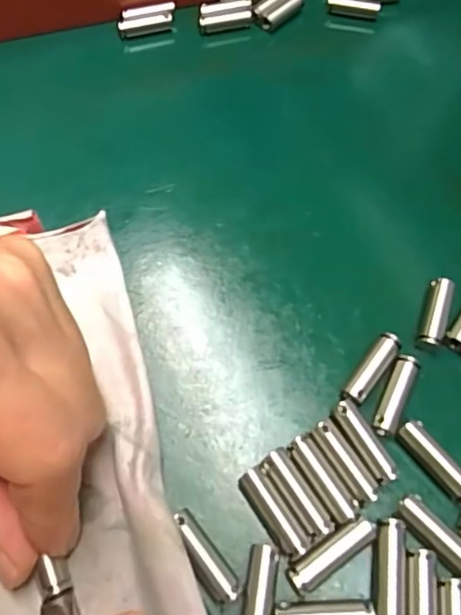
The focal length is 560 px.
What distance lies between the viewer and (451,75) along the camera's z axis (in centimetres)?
39.3

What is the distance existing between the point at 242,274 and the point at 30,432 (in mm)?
430

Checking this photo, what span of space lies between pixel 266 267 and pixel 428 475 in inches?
15.16

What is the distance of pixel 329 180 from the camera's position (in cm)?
50.0

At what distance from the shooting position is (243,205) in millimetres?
528

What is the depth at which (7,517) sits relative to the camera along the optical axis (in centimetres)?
14.5

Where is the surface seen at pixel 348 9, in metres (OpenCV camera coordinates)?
(0.057, -0.145, 0.250)

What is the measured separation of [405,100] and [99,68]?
0.270m

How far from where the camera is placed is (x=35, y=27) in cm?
24.1

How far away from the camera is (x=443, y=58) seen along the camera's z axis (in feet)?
1.259

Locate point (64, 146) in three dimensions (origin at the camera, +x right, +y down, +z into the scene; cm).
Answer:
(-9.3, -9.1, 30.5)

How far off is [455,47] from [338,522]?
0.349 metres

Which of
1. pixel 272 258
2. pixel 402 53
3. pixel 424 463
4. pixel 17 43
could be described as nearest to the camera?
pixel 424 463

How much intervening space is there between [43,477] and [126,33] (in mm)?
199

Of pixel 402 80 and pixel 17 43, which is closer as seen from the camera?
pixel 17 43

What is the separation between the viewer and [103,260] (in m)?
0.195

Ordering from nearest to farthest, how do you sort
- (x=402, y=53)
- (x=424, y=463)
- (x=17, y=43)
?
(x=424, y=463)
(x=17, y=43)
(x=402, y=53)

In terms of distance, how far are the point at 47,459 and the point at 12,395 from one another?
0.053 feet

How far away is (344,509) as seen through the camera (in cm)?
15.9

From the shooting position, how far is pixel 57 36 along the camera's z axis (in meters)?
0.248

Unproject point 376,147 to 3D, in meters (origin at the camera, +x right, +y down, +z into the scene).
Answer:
(0.128, -0.141, 0.467)
